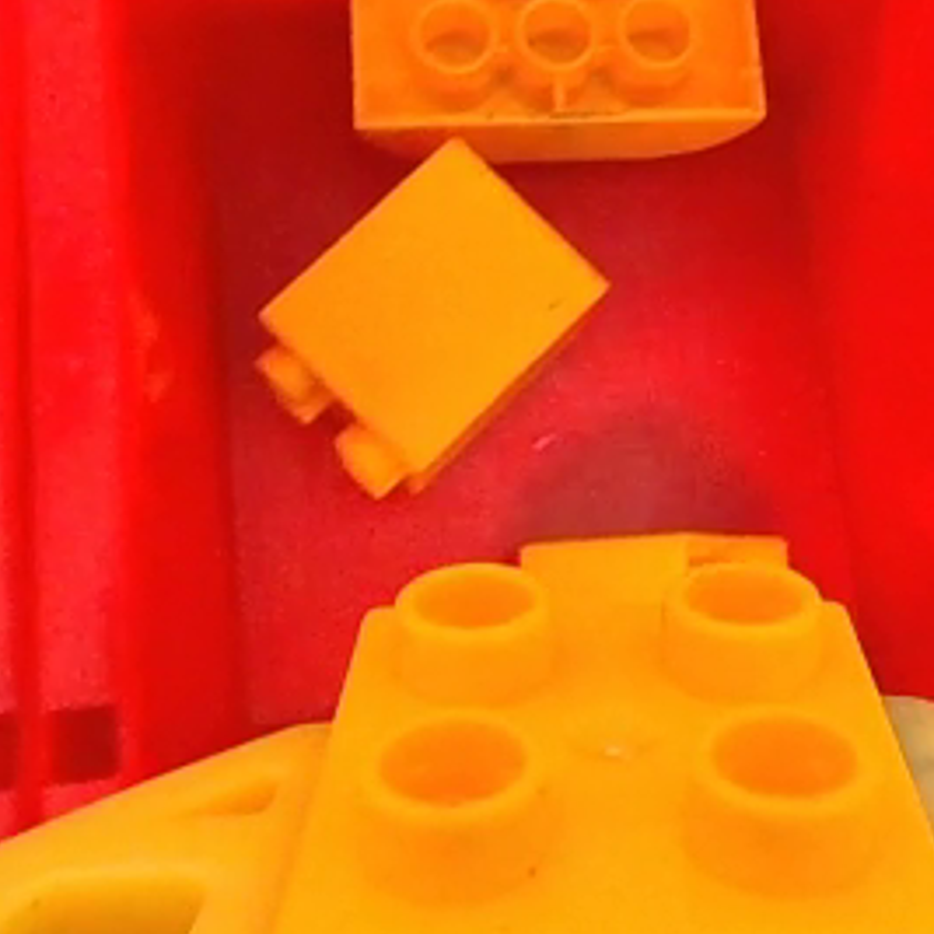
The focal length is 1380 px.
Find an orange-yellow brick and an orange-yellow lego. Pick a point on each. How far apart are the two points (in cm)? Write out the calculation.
Orange-yellow brick: pixel (428, 313), depth ~ 19.2 cm
Orange-yellow lego: pixel (512, 47), depth ~ 21.5 cm
Difference across the image ~ 4.2 cm
Depth difference = 21.5 - 19.2 = 2.3 cm
Straight-line distance = sqrt(difference across the image**2 + depth difference**2) = sqrt(4.2**2 + 2.3**2) = 4.8 cm
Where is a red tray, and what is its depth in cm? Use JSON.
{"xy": [837, 355], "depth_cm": 22.4}
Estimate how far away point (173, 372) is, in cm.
17.0
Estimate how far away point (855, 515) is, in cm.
22.2
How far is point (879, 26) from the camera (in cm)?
19.4
